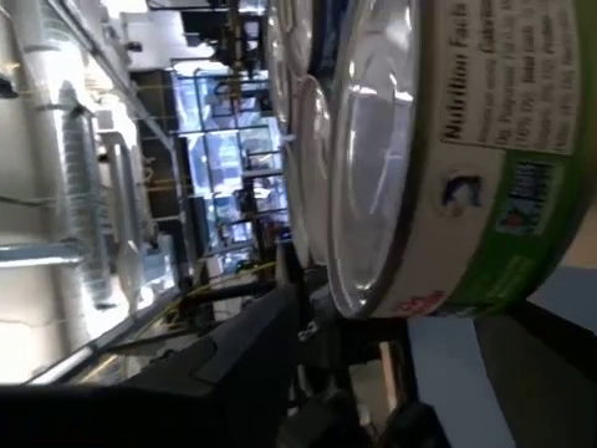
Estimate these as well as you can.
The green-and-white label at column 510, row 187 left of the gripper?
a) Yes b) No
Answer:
b)
